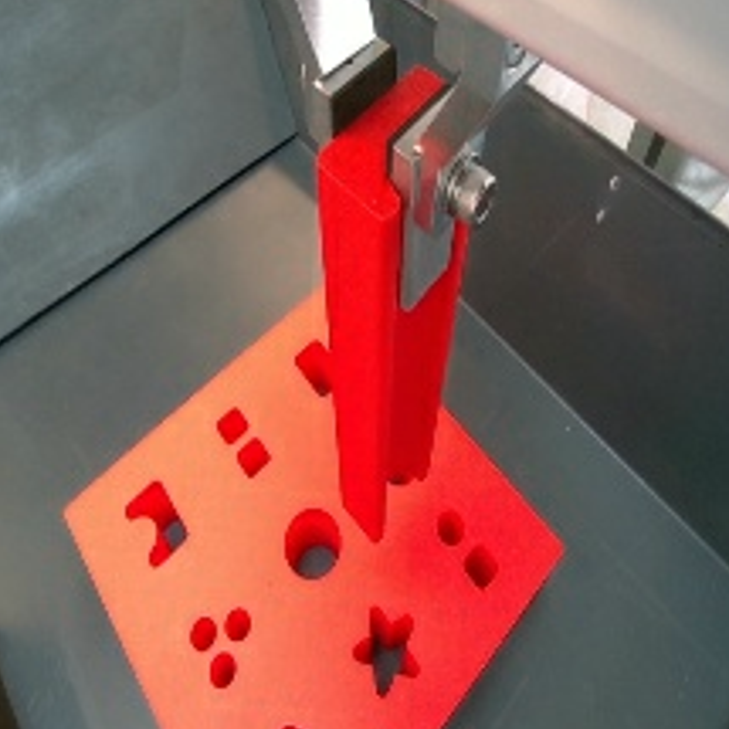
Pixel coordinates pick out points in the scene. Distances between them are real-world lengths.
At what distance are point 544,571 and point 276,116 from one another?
1.421 ft

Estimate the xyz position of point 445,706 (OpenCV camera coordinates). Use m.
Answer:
(0.045, 0.141, 0.290)

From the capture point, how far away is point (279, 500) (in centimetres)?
34.3

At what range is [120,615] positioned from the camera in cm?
30.9

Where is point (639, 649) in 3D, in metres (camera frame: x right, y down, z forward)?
(0.182, 0.142, 0.353)

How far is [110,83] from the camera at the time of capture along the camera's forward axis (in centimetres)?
48.4

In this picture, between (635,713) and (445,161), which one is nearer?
(445,161)

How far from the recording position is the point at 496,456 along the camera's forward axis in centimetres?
41.4

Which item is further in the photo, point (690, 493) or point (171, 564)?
point (690, 493)

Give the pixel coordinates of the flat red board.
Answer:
(442, 686)

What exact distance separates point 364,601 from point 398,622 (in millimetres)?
22

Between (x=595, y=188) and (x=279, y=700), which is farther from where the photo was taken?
(x=595, y=188)

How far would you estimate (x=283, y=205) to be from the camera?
1.754ft

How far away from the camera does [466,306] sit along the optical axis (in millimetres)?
480

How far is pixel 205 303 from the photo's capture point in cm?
47.8

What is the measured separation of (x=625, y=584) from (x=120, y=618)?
332 mm

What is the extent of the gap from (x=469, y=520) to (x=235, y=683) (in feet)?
0.515

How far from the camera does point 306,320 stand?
0.407 metres
